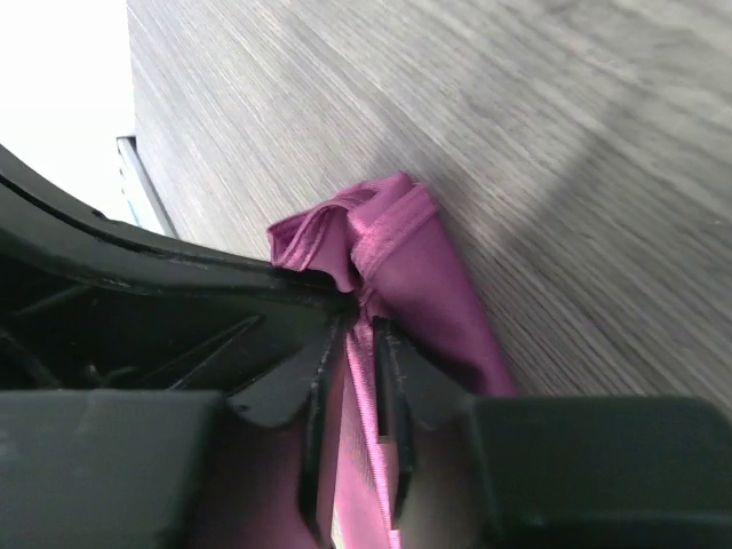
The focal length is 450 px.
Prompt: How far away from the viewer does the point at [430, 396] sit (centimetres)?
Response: about 8.1 cm

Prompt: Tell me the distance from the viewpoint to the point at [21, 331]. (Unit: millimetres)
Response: about 99 mm

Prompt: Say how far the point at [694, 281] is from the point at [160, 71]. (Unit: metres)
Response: about 0.336 m

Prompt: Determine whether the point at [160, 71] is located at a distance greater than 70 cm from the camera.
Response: no

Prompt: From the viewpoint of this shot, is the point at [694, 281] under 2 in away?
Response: no

